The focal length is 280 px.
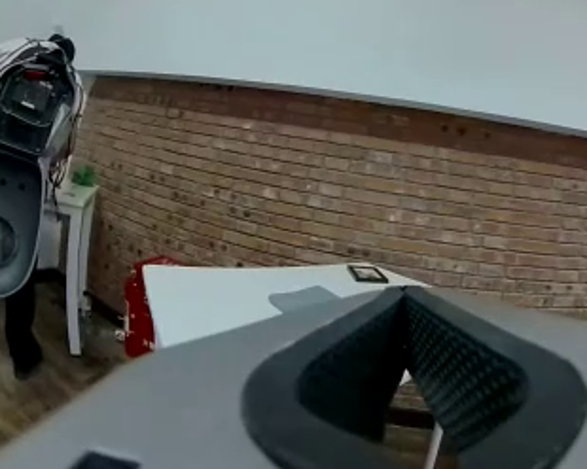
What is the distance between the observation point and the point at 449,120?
1019mm

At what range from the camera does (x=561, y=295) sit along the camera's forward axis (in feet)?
3.060

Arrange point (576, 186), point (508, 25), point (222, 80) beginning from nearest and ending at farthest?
point (508, 25), point (576, 186), point (222, 80)

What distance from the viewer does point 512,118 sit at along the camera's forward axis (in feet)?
2.666

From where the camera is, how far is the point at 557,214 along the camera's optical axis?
89.5 cm

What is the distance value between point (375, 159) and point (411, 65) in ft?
1.426

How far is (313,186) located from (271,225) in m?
0.261

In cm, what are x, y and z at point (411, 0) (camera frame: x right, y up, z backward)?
(45.5, 100.2, -88.4)

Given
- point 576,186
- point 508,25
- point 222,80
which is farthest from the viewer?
point 222,80

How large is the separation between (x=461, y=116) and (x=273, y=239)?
3.279 ft

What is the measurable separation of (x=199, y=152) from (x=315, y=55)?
76.1 cm

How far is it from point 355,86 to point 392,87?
6.20 inches

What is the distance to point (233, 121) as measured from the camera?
4.563 ft

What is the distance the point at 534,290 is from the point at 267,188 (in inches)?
49.84

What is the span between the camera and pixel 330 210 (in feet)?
4.090

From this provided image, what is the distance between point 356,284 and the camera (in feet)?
3.027

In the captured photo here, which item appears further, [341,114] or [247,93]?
[247,93]

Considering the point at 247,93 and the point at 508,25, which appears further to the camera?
the point at 247,93

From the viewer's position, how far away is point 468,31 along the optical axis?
2.670ft

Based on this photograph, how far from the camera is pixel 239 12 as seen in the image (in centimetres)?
119.3

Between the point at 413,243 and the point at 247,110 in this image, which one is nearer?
the point at 413,243

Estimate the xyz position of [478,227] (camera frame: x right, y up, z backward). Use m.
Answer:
(0.739, -0.013, -1.031)

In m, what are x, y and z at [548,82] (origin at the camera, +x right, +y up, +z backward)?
(1.000, 0.562, -0.721)
